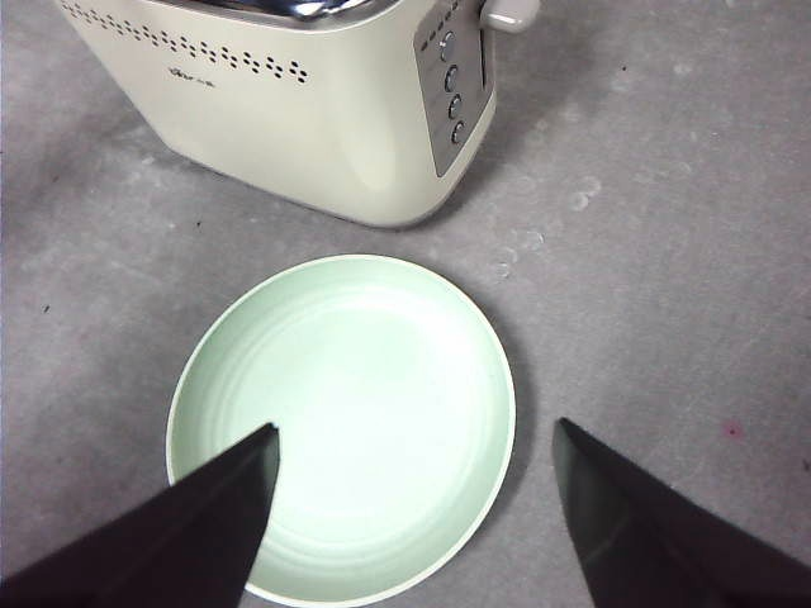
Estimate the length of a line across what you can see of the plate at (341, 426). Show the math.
Actual span: about 19.8 cm
Edge pixels: (250, 290), (445, 563)
Span in pixels = sqrt((445 - 250)^2 + (563 - 290)^2) = 335 px
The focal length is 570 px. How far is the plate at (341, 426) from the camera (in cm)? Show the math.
Depth = focal length * actual span / span in pixels = 570 * 19.8 / 335 = 33.7 cm
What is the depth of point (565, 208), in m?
0.39
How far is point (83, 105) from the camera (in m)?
0.51
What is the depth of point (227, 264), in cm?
41.1
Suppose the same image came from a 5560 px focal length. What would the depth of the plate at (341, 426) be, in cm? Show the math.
Depth = focal length * actual span / span in pixels = 5560 * 19.8 / 335 = 328.6 cm
